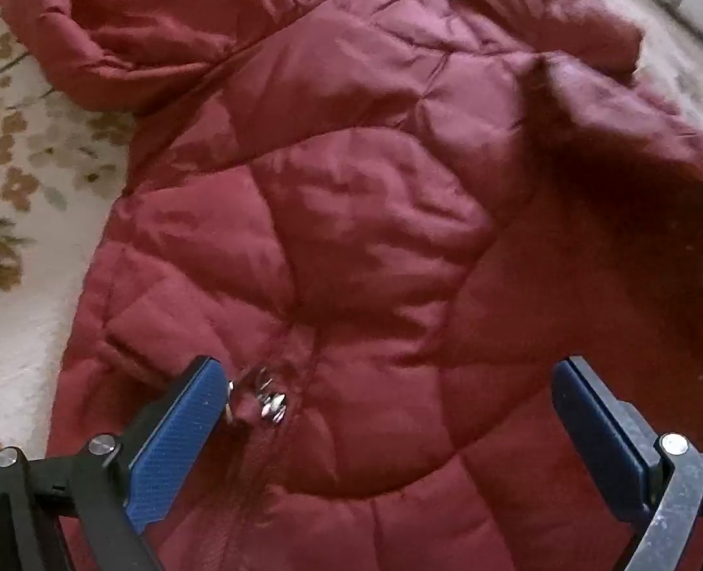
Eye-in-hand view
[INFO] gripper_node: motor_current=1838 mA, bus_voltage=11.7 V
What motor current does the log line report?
1838 mA
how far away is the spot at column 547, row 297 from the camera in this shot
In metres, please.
0.177 metres.
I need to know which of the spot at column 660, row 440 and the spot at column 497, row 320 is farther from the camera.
The spot at column 497, row 320.
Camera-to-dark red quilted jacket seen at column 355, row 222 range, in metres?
0.159 metres.
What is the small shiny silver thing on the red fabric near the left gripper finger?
It looks like a metal zipper pull.
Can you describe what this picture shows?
A dark red quilted jacket lies on a pale fabric surface with a brown floral pattern, with two blue-padded gripper fingers in front of it.
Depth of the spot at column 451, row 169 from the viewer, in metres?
0.179 metres.
